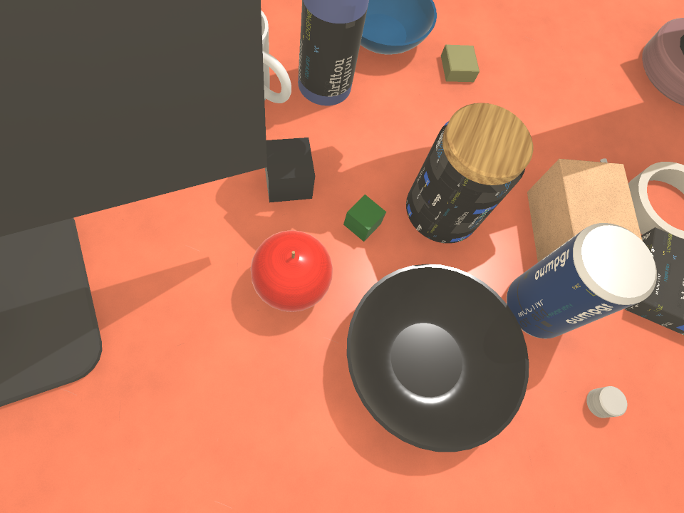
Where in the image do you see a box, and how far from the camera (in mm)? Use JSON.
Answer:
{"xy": [578, 201], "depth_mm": 440}

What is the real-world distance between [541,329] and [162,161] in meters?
0.34

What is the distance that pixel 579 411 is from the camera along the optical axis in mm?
433

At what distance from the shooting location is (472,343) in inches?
17.24

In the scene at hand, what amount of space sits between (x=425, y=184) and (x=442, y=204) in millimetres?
25

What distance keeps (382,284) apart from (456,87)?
28.4 centimetres

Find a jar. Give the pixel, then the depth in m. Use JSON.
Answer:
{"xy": [468, 172], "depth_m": 0.370}

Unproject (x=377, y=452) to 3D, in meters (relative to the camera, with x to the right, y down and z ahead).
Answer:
(0.029, 0.163, 0.399)

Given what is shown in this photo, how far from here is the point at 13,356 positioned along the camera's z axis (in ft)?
1.26

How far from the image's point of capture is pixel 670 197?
0.54 metres

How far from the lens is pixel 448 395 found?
42.0 centimetres

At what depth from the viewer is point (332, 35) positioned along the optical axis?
1.437 feet

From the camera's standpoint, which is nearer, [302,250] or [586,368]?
[302,250]

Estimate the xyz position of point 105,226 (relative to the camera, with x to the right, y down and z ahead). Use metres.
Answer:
(-0.220, -0.028, 0.444)

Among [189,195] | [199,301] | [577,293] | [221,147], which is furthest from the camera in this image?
[189,195]

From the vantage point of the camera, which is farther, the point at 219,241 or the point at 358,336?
the point at 219,241

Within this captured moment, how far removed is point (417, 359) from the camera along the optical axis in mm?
429

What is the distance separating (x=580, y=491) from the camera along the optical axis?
40.7 cm

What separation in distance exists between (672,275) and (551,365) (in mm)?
154
